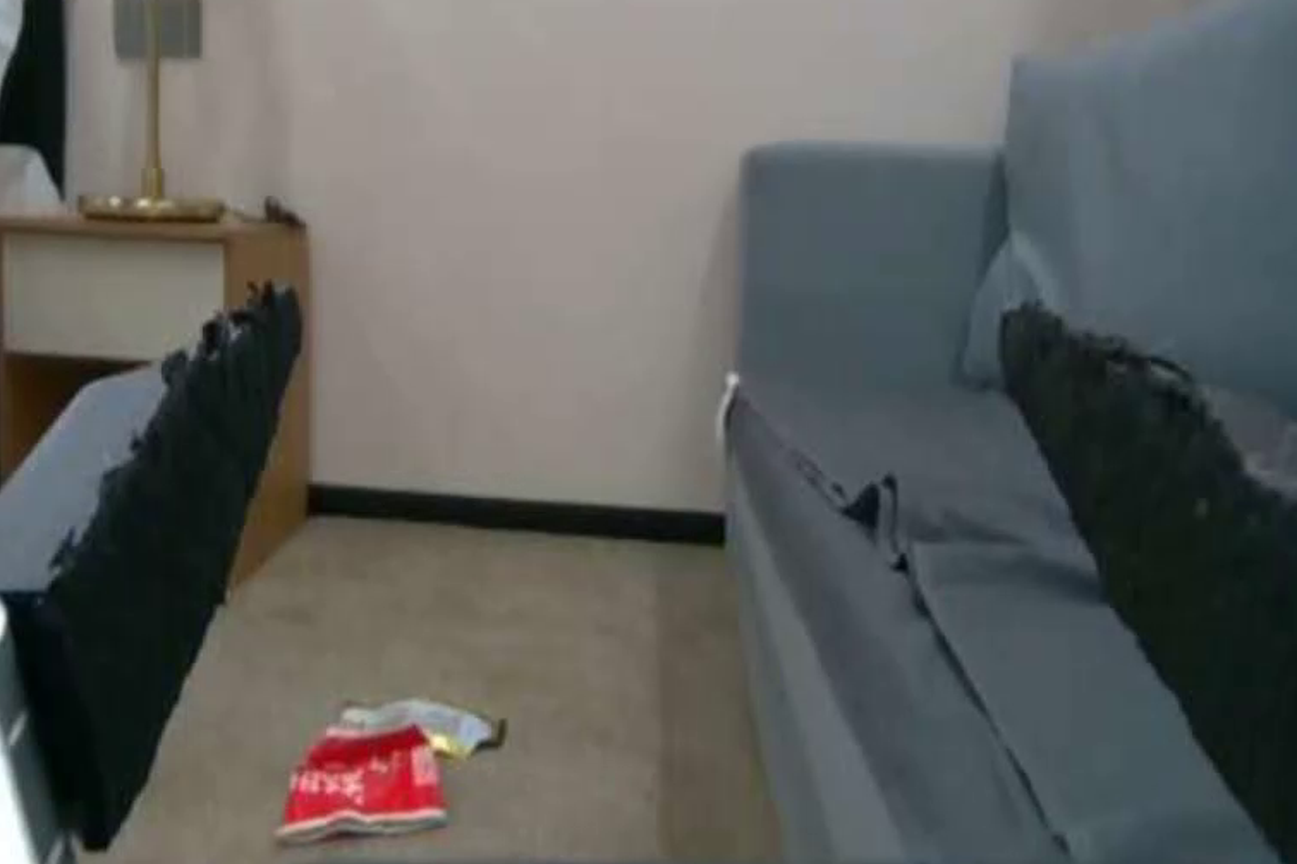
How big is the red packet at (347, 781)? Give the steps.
True size ~ 15.6 cm
Edge pixels: (290, 787), (438, 772)
Apparent size = sqrt((438 - 290)**2 + (787 - 772)**2) = 149 px
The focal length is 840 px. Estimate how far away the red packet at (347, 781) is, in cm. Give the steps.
Distance from the camera = focal length * true size / apparent size = 840 * 15.6 / 149 = 87.9 cm
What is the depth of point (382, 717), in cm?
102.4
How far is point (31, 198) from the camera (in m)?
1.552
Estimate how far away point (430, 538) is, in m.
1.596
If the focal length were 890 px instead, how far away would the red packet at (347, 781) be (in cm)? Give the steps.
Distance from the camera = focal length * true size / apparent size = 890 * 15.6 / 149 = 93.2 cm
